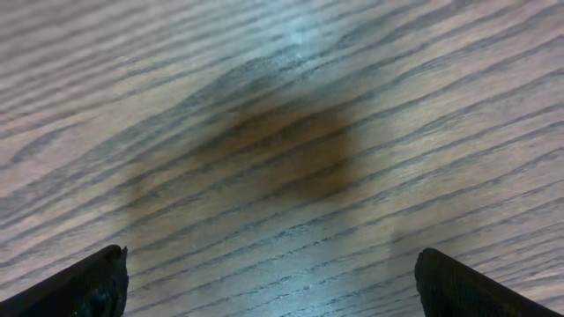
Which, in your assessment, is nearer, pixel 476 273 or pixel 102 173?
pixel 476 273

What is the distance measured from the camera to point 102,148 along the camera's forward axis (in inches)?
4.40

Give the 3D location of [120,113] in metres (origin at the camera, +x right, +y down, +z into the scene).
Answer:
(-0.061, -0.017, 0.109)

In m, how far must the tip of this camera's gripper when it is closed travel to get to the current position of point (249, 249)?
0.03

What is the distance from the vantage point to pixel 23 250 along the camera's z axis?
0.12 m

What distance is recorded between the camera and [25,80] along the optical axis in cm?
10.8

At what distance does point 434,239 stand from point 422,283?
2.9 centimetres

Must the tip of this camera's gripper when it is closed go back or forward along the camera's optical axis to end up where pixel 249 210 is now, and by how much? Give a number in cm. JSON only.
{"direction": "forward", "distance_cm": 2.0}

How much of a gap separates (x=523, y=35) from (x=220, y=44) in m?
0.11

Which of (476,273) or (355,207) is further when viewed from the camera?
(355,207)

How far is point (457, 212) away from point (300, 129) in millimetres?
72

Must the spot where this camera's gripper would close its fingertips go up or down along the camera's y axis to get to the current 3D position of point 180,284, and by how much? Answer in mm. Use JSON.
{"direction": "down", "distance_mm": 20}

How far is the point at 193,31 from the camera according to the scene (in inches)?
4.08

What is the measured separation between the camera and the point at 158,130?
0.11m

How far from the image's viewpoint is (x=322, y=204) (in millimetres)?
114

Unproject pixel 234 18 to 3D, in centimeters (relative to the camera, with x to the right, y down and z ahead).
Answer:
(-1.6, -5.0, 10.3)

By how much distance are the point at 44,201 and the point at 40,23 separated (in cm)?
6.9

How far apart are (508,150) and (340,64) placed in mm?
73

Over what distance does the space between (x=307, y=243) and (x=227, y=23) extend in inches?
3.56

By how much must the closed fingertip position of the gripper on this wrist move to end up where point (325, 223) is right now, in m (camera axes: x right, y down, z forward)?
(0.019, -0.008, 0.021)

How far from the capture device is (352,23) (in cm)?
10.2

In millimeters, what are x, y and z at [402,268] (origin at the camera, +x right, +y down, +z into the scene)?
(51, 46, 119)

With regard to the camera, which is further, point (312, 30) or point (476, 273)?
point (312, 30)

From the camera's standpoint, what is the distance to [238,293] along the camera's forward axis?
0.400 feet

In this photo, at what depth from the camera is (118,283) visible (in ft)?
0.28
